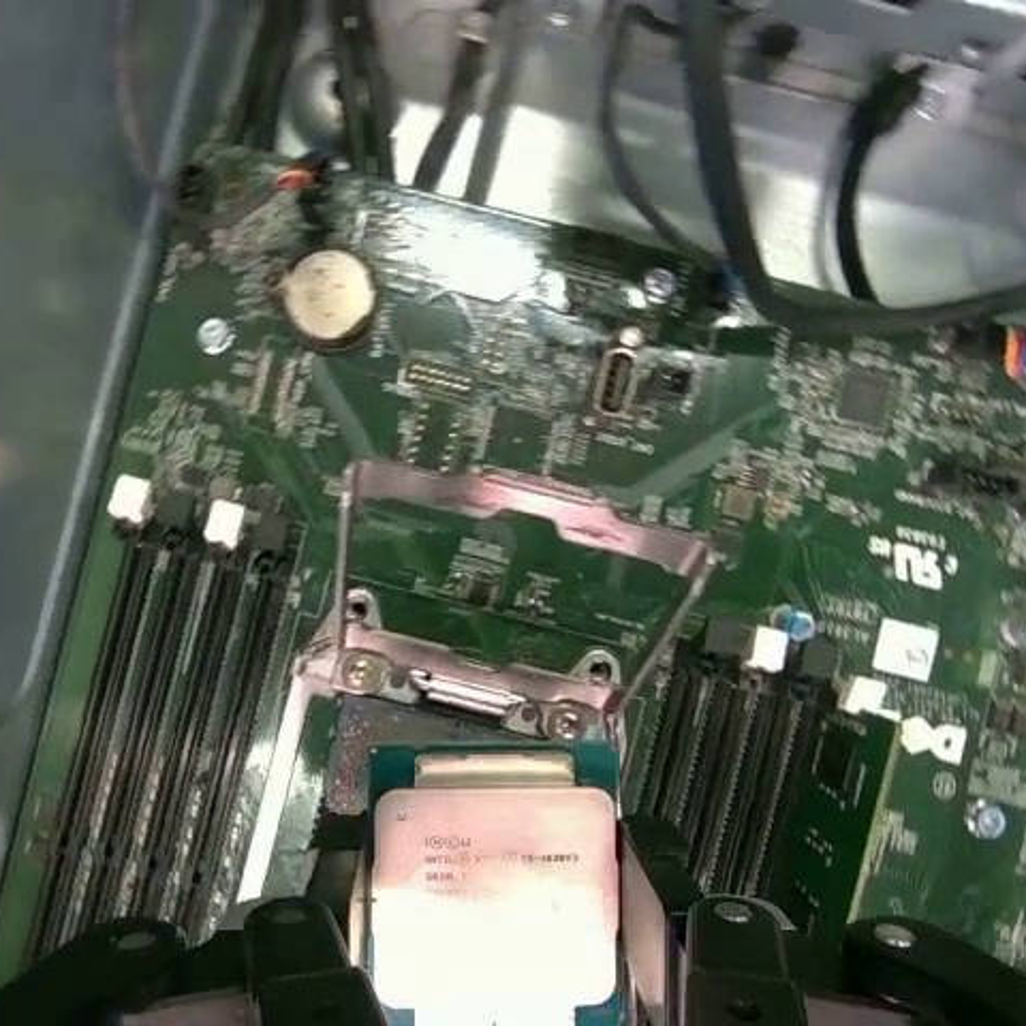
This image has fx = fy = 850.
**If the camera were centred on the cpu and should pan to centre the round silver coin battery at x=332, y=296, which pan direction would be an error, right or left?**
right

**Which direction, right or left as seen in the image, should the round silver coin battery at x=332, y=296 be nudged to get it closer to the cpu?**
right

